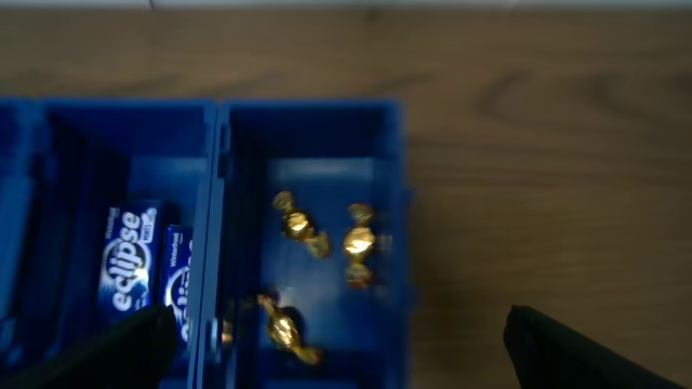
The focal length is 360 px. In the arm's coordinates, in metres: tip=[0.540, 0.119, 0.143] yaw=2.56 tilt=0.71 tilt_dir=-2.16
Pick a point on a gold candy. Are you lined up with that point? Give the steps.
Gold candy: pixel (296, 220)
Where the gripper would land if lowered straight down: (342, 288)
Offset right in the picture ≈ -0.034 m
Offset up in the picture ≈ 0.045 m
Picture right, in the arm's axes = (cos(yaw), sin(yaw)) = (cos(2.56), sin(2.56)) = (-0.836, 0.549)
Picture up, in the arm's axes = (-sin(yaw), cos(yaw)) = (-0.549, -0.836)
Move = offset right * picture right + offset up * picture up = -0.034 * (-0.836, 0.549) + 0.045 * (-0.549, -0.836) = (0.004, -0.056) m
Goal = tip + move = (0.540, 0.119) + (0.004, -0.056) = (0.544, 0.063) m
Distance to move = sqrt(0.004^2 + (-0.056)^2) = 0.056 m
Lined up (within 0.02 m)? 0.056 >= 0.02, so no
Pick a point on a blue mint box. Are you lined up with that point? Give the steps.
Blue mint box: pixel (176, 263)
Where the gripper would land if lowered straight down: (342, 288)
Offset right in the picture ≈ -0.103 m
Offset up in the picture ≈ 0.013 m
Picture right, in the arm's axes = (cos(yaw), sin(yaw)) = (cos(2.56), sin(2.56)) = (-0.836, 0.549)
Picture up, in the arm's axes = (-sin(yaw), cos(yaw)) = (-0.549, -0.836)
Move = offset right * picture right + offset up * picture up = -0.103 * (-0.836, 0.549) + 0.013 * (-0.549, -0.836) = (0.079, -0.067) m
Goal = tip + move = (0.540, 0.119) + (0.079, -0.067) = (0.619, 0.052) m
Distance to move = sqrt(0.079^2 + (-0.067)^2) = 0.104 m
Lined up (within 0.02 m)? 0.104 >= 0.02, so no
